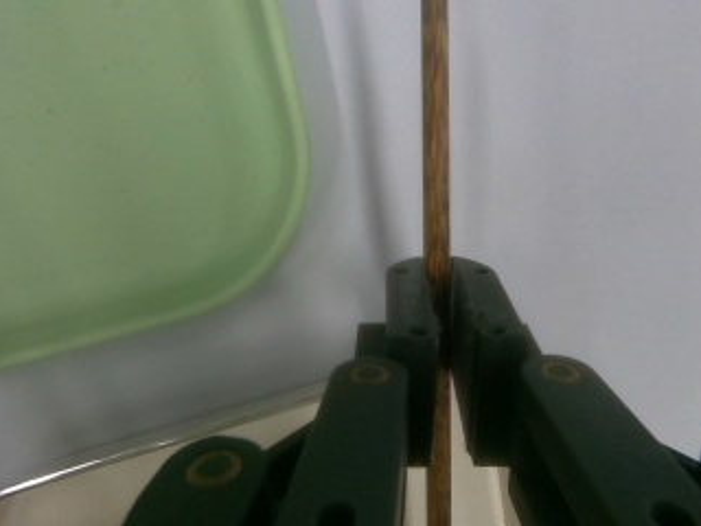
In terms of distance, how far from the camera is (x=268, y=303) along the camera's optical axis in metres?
0.12

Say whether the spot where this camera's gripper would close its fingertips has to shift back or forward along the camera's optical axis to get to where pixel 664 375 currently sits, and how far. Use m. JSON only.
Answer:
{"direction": "forward", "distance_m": 0.041}

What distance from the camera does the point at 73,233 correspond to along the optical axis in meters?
0.11

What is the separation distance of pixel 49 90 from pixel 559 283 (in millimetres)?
131

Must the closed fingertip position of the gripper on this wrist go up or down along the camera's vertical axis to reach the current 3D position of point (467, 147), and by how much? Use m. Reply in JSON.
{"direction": "up", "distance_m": 0.038}

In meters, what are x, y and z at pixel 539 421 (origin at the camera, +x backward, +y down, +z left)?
(-0.061, 0.021, -0.025)

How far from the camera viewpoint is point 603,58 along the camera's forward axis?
11.7cm

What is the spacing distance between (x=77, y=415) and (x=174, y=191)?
6.0 cm

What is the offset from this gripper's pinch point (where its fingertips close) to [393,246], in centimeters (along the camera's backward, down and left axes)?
(-1.0, -1.3, 0.7)

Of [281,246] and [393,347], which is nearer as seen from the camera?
[393,347]

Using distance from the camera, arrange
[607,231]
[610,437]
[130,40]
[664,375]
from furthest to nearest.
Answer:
[664,375] > [607,231] > [130,40] > [610,437]

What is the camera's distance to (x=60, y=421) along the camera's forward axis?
0.12 meters

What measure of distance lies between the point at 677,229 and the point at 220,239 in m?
0.13

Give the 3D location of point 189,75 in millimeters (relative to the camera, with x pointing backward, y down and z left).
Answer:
(-101, -39, 33)

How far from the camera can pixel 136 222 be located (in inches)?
4.22

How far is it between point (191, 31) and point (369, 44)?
0.04m

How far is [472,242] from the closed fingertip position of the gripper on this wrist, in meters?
0.03

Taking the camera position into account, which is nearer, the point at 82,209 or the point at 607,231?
the point at 82,209

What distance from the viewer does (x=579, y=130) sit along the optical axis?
4.79 inches

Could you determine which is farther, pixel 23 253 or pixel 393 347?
pixel 23 253

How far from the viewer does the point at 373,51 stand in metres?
0.11

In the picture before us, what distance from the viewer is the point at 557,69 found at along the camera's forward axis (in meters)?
0.12

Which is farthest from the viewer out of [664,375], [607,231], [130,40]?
[664,375]

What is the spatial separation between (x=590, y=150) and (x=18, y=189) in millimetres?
135

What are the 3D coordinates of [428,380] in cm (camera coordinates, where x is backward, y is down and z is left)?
(-7.7, 1.9, -1.3)

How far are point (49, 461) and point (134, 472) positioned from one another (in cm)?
2.0

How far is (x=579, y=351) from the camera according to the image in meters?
0.14
